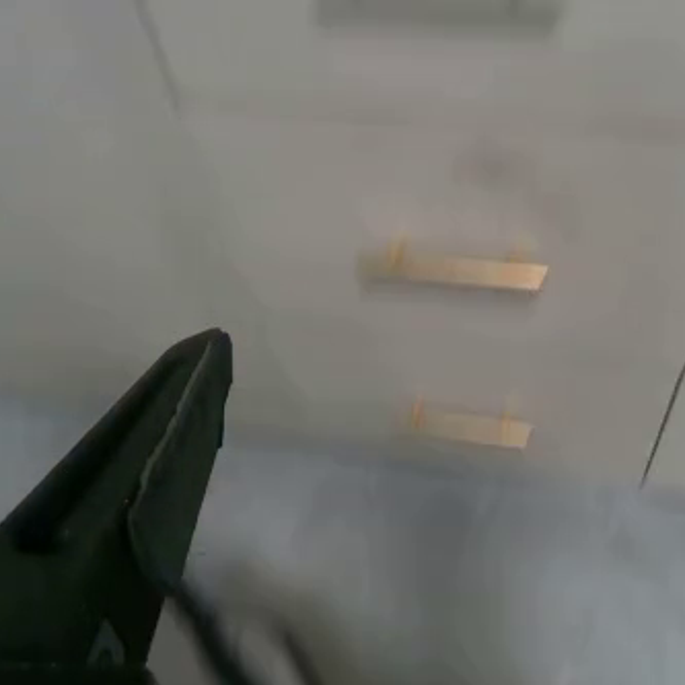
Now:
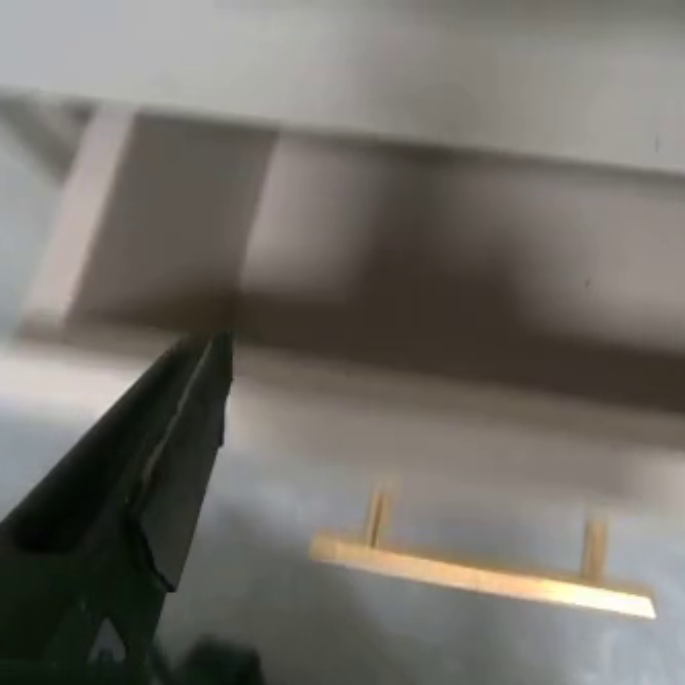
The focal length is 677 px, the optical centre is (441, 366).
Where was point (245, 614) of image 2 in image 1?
[241, 631]
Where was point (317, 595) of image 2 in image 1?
[308, 615]
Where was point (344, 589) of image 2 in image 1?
[333, 610]
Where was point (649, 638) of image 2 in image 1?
[607, 656]
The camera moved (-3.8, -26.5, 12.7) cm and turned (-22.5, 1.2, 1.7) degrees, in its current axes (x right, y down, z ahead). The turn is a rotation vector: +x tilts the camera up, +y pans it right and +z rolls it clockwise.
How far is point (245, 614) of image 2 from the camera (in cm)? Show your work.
Match in image 1: (241, 631)
Lens distortion: small
With the camera's turn undone = (241, 631) rotated by (22.5, -1.2, -1.7) degrees = (244, 359)
Disparity in y = 359 - 614 = -255 px
Pixels from centre = 359 - 366 = -7 px
Depth = (focal length * move down - pixels from centre * move ahead) / disparity = (677 * (-26.5) - (-7) * 12.7) / (-255) = (-17940.5 - (-88.9)) / (-255) = -17851.6 / (-255) = 70.0 cm
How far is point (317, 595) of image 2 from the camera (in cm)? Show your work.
Match in image 1: (308, 615)
Lens distortion: small
With the camera's turn undone = (308, 615) rotated by (22.5, -1.2, -1.7) degrees = (305, 343)
Disparity in y = 343 - 595 = -252 px
Pixels from centre = 343 - 366 = -23 px
Depth = (focal length * move down - pixels from centre * move ahead) / disparity = (677 * (-26.5) - (-23) * 12.7) / (-252) = (-17940.5 - (-292.1)) / (-252) = -17648.4 / (-252) = 70.0 cm
